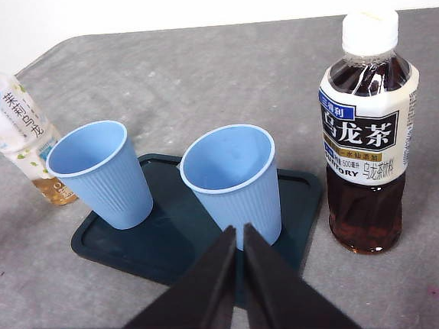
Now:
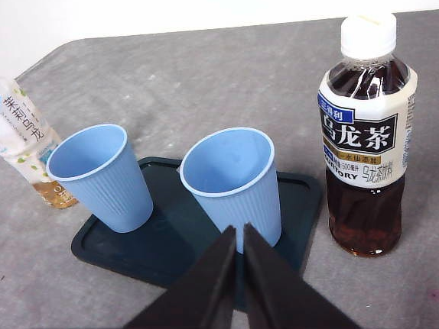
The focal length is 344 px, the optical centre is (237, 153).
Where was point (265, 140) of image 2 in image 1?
[265, 137]
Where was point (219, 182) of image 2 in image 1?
[219, 179]
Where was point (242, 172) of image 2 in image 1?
[242, 169]
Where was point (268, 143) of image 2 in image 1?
[269, 141]
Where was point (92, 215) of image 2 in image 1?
[92, 212]
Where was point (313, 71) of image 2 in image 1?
[314, 68]
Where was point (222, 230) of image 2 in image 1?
[222, 228]
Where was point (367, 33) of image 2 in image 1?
[369, 29]
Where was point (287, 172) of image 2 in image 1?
[288, 170]
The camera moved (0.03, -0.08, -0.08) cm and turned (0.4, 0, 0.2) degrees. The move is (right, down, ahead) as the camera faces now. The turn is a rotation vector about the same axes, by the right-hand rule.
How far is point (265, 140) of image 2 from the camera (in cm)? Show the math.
Same point in image 1: (265, 137)
Lens distortion: small
Corrected for the turn = (265, 137) rotated by (-0.4, 0, -0.2) degrees = (265, 139)
Shift in y = 139 - 140 = -1 px, too small to triangulate
Depth by eye ≈ 30.1 cm
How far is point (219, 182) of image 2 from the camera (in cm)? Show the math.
Same point in image 1: (219, 179)
Lens distortion: small
Corrected for the turn = (219, 179) rotated by (-0.4, 0, -0.2) degrees = (219, 181)
Shift in y = 181 - 182 = -1 px, too small to triangulate
Depth by eye ≈ 34.6 cm
